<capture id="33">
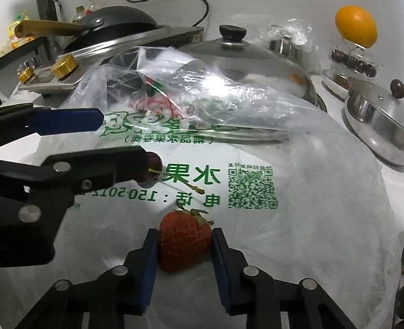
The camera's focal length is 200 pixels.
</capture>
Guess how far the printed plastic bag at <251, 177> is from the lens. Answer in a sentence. From where the picture was taken, the printed plastic bag at <251, 177> is about 16.8 cm away.
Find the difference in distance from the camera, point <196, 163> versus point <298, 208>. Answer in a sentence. The difference in camera distance, point <196, 163> minus point <298, 208>, is 4.3 cm.
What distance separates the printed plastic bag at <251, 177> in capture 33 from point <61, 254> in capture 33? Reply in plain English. Straight-line distance, the printed plastic bag at <251, 177> in capture 33 to point <61, 254> in capture 33: 16.9 cm.
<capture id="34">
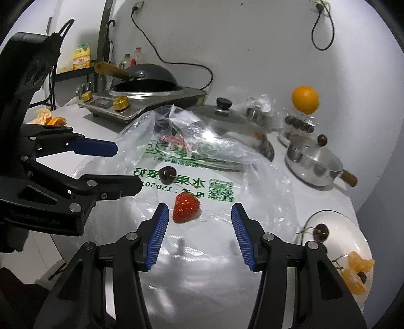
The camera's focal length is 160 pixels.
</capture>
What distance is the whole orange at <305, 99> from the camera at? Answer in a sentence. The distance between the lens and the whole orange at <305, 99> is 35.0 cm.
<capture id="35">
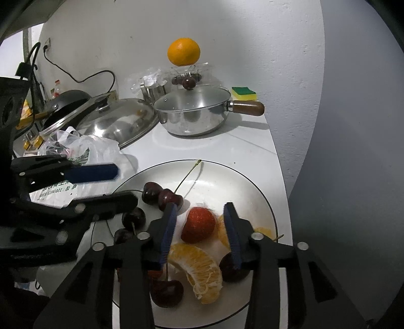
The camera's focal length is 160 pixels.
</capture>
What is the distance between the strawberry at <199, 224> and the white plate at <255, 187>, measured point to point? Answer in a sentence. Going straight from the strawberry at <199, 224> to the white plate at <255, 187> covers 6.8 cm.
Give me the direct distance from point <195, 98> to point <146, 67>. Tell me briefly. The distance separating point <195, 98> and point <146, 67> is roughly 38.6 cm.
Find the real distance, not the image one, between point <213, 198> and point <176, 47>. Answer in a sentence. The vector from point <213, 198> to point <176, 47> has a length of 39.8 cm.
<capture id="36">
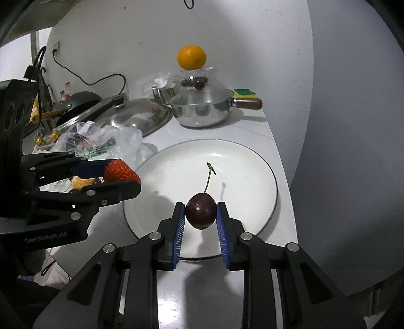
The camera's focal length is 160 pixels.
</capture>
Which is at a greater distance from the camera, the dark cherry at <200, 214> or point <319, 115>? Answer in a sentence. Between point <319, 115> and the dark cherry at <200, 214>, the one that lies farther from the camera is point <319, 115>.
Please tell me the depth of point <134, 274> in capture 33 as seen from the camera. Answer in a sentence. The distance between the lens and point <134, 274> in capture 33 is 7.1 cm.
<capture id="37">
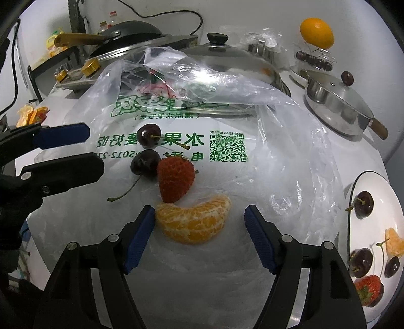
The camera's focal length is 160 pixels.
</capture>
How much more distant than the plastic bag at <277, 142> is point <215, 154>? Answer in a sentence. With the plastic bag at <277, 142> set to zero depth, point <215, 154> sits at 2.3 cm.
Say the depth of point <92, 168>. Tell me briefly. The camera's distance to point <92, 168> comes out to 7.5 cm.
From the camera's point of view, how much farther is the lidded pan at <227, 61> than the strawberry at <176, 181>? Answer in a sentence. The distance from the camera to the lidded pan at <227, 61> exceeds that to the strawberry at <176, 181> by 10.2 cm.
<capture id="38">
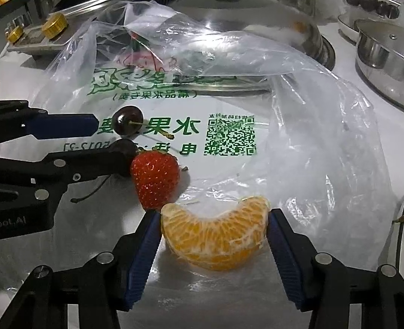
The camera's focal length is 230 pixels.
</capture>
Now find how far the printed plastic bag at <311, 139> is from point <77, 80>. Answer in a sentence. The segment joining point <77, 80> and the printed plastic bag at <311, 139> has a length of 20.1 cm.
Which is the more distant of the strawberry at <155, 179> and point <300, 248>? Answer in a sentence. Comparing point <300, 248> and the strawberry at <155, 179>, the more distant object is the strawberry at <155, 179>.
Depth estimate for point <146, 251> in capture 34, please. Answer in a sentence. The estimated depth of point <146, 251> in capture 34 from the camera is 6.9 cm.
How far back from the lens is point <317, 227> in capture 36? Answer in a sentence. As far as I can tell, point <317, 227> in capture 36 is 31.2 cm from the camera.
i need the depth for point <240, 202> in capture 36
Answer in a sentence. From where the picture was taken, point <240, 202> in capture 36 is about 17.9 cm away.
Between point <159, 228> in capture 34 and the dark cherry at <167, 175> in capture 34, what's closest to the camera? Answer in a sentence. Out of point <159, 228> in capture 34 and the dark cherry at <167, 175> in capture 34, closest to the camera is point <159, 228> in capture 34.
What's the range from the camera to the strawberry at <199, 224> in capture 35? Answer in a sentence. The strawberry at <199, 224> in capture 35 has a depth from the camera of 13.5 cm.
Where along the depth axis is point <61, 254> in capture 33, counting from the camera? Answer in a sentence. Point <61, 254> in capture 33 has a depth from the camera of 10.9 cm.
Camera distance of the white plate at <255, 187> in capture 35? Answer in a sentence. From the lens, the white plate at <255, 187> in capture 35 is about 15.4 cm away.
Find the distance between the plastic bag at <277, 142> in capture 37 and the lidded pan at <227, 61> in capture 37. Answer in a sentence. In the real scene, the plastic bag at <277, 142> in capture 37 and the lidded pan at <227, 61> in capture 37 are separated by 17.8 cm, point to point.
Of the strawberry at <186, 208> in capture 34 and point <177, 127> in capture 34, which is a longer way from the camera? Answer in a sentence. Out of the strawberry at <186, 208> in capture 34 and point <177, 127> in capture 34, the one further from the camera is point <177, 127> in capture 34.
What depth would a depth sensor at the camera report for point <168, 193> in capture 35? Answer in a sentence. From the lens, point <168, 193> in capture 35 is about 16.1 cm away.
